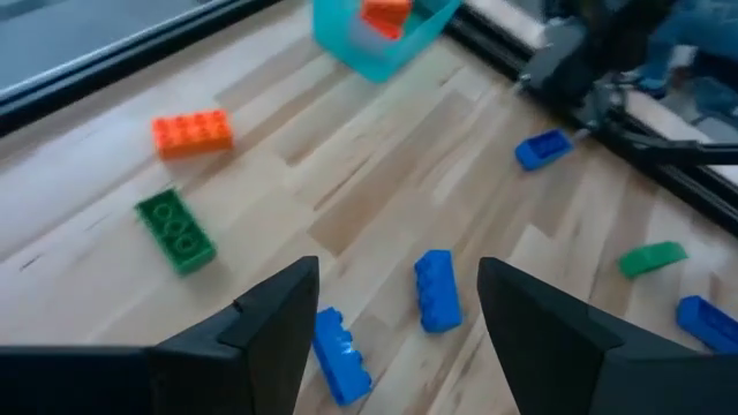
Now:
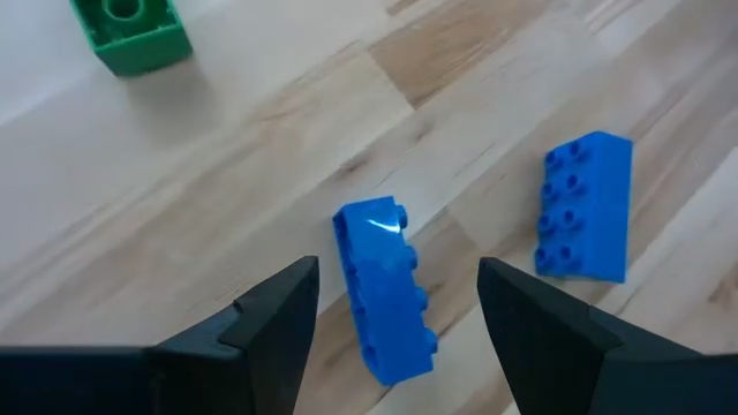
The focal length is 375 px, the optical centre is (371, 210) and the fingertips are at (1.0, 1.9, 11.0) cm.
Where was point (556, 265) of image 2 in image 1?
[429, 324]
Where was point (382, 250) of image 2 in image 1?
[333, 333]
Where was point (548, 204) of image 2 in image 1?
[420, 292]
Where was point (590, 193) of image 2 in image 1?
[434, 282]
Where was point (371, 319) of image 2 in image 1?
[337, 376]
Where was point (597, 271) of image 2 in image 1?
[446, 321]
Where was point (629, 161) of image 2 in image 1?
[450, 262]
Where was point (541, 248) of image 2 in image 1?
[422, 316]
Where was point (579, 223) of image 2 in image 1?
[432, 299]
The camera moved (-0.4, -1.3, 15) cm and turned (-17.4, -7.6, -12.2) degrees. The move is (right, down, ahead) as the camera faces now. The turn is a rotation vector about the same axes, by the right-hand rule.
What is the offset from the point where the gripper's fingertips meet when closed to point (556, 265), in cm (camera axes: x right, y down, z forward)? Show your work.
Match in image 1: (429, 324)
Lens distortion: small
Corrected for the turn = (429, 324) rotated by (17.4, 7.6, 12.2) degrees = (464, 223)
Disparity in x = 464 - 556 = -92 px
Pixels from centre = 464 - 371 = 93 px
Depth = (focal length · move right - pixels from centre · move ahead) / disparity = (375 · (-0.4) - 93 · 15) / (-92) = (-150 - 1395) / (-92) = -1545 / (-92) = 16.8 cm
Right of the camera = (x - centre x) · depth / focal length = (556 - 371) · 16.8 / 375 = 8.3 cm
Down from the camera = (y - centre y) · depth / focal length = (265 - 210) · 16.8 / 375 = 2.5 cm
From the fingertips = (right, down, depth) - fingertips = (8.3, 2.5, 16.8) - (1.0, 1.9, 11.0) = (7.3, 0.6, 5.8) cm
Would closing now pinch that exact spot? no
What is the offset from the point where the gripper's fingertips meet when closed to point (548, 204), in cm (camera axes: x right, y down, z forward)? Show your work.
Match in image 1: (420, 292)
Lens distortion: small
Corrected for the turn = (420, 292) rotated by (17.4, 7.6, 12.2) degrees = (463, 192)
Disparity in x = 463 - 548 = -85 px
Pixels from centre = 463 - 371 = 92 px
Depth = (focal length · move right - pixels from centre · move ahead) / disparity = (375 · (-0.4) - 92 · 15) / (-85) = (-150 - 1380) / (-85) = -1530 / (-85) = 18.0 cm
Right of the camera = (x - centre x) · depth / focal length = (548 - 371) · 18.0 / 375 = 8.5 cm
Down from the camera = (y - centre y) · depth / focal length = (204 - 210) · 18.0 / 375 = -0.3 cm
From the fingertips = (right, down, depth) - fingertips = (8.5, -0.3, 18.0) - (1.0, 1.9, 11.0) = (7.5, -2.2, 7.0) cm
Would closing now pinch that exact spot? no
